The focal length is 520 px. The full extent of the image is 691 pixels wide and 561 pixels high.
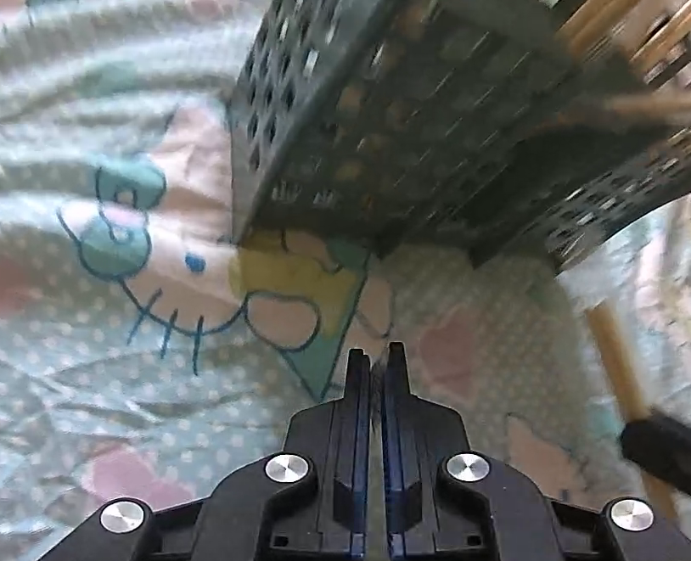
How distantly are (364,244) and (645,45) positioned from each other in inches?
6.32

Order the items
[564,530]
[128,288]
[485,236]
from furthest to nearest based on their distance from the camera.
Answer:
1. [485,236]
2. [128,288]
3. [564,530]

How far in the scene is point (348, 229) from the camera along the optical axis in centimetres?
18.6

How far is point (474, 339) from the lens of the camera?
0.659ft

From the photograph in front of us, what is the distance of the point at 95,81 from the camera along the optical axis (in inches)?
6.53

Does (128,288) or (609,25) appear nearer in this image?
(609,25)

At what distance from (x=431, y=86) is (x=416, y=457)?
0.085m

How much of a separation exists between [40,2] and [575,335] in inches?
11.13

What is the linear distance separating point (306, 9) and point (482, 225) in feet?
0.368

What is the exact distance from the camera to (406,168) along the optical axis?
15.5cm

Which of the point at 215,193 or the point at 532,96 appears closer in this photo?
the point at 532,96

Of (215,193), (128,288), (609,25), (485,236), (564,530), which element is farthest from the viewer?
(485,236)

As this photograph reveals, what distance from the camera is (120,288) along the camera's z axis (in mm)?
141

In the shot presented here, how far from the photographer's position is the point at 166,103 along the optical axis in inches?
7.04

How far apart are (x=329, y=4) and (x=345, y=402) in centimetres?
9.4

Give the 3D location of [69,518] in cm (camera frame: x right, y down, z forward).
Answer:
(-7.0, 6.1, 11.0)

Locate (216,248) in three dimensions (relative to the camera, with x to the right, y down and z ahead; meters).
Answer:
(-0.041, -0.010, 0.163)

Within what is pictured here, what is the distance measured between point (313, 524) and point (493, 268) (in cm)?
17.1

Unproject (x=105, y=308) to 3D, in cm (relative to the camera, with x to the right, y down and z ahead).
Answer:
(-6.8, 0.9, 13.7)

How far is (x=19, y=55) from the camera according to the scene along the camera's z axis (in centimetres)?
15.2

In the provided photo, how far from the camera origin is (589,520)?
0.073 metres

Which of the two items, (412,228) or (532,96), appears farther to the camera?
(412,228)

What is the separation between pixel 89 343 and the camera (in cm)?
13.1
